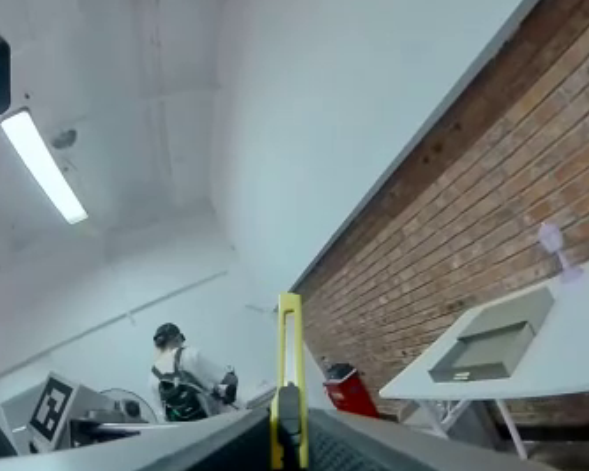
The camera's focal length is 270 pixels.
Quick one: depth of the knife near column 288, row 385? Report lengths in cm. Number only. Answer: 11
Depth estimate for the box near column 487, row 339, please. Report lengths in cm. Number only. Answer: 59
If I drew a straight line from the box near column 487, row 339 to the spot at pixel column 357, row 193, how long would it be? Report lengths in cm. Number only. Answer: 82
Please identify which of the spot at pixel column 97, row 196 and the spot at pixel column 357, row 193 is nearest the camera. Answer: spot at pixel column 357, row 193
